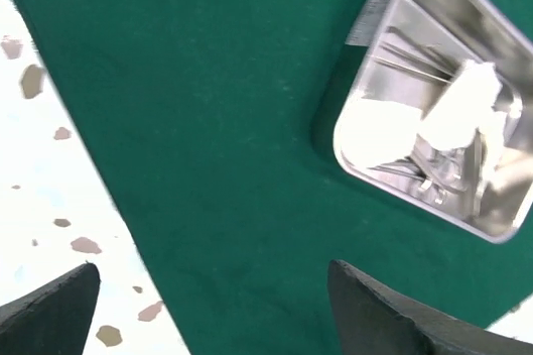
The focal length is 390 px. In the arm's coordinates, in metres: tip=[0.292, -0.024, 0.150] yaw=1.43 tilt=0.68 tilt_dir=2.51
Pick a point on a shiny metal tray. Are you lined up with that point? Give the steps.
Shiny metal tray: pixel (435, 7)
Where the gripper would land, going straight down: (149, 190)
Offset right in the image ~ 0.229 m
Offset up in the image ~ 0.135 m
Image right, in the arm's axes = (cos(yaw), sin(yaw)) = (cos(1.43), sin(1.43)) = (0.140, 0.990)
Image up, in the arm's axes = (-sin(yaw), cos(yaw)) = (-0.990, 0.140)
Move = offset right * image right + offset up * image up = 0.229 * (0.140, 0.990) + 0.135 * (-0.990, 0.140) = (-0.102, 0.246) m
Target = tip + move = (0.292, -0.024) + (-0.102, 0.246) = (0.190, 0.222) m
Distance to move = sqrt((-0.102)**2 + 0.246**2) = 0.266 m
Lined up (within 0.02 m)? 0.266 >= 0.02, so no
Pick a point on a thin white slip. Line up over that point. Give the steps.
Thin white slip: pixel (377, 135)
Where the gripper would land, going straight down: (149, 190)
Offset right in the image ~ 0.184 m
Offset up in the image ~ 0.034 m
Image right, in the arm's axes = (cos(yaw), sin(yaw)) = (cos(1.43), sin(1.43)) = (0.140, 0.990)
Image up, in the arm's axes = (-sin(yaw), cos(yaw)) = (-0.990, 0.140)
Move = offset right * image right + offset up * image up = 0.184 * (0.140, 0.990) + 0.034 * (-0.990, 0.140) = (-0.008, 0.187) m
Target = tip + move = (0.292, -0.024) + (-0.008, 0.187) = (0.284, 0.163) m
Distance to move = sqrt((-0.008)**2 + 0.187**2) = 0.187 m
Lined up already (within 0.02 m)? 0.187 >= 0.02, so no
